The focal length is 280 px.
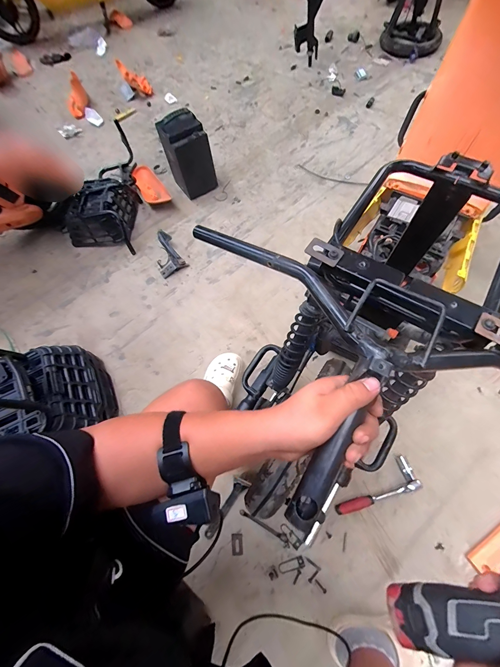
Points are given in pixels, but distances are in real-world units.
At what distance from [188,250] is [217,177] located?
1.554 feet

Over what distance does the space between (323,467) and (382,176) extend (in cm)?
43.2

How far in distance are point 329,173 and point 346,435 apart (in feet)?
4.796

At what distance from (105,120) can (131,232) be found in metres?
0.973

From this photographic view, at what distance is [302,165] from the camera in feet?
4.684

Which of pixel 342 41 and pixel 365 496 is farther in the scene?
pixel 342 41

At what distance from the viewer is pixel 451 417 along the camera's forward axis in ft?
2.825

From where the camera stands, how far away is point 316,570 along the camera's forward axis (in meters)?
0.727

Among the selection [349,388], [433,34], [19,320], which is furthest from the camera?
[433,34]

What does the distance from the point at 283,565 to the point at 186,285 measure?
0.943 meters

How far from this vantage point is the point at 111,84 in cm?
192.7

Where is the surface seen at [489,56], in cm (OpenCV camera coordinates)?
(55.8, -64.6, 65.5)

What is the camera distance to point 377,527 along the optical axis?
2.462ft

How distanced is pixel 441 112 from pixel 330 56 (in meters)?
1.736

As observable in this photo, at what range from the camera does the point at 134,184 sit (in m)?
1.321

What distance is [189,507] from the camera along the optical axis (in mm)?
294

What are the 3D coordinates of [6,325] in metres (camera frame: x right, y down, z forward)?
(-0.909, -0.031, 1.050)

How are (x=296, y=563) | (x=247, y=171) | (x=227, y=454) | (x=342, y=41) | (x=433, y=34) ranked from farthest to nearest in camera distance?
1. (x=342, y=41)
2. (x=433, y=34)
3. (x=247, y=171)
4. (x=296, y=563)
5. (x=227, y=454)

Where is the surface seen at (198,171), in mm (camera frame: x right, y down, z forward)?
(-236, -737, 1278)

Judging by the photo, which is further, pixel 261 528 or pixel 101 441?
pixel 261 528

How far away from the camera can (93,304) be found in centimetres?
108.7

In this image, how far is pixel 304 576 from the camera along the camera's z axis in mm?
723

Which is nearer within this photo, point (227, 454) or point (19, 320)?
point (227, 454)
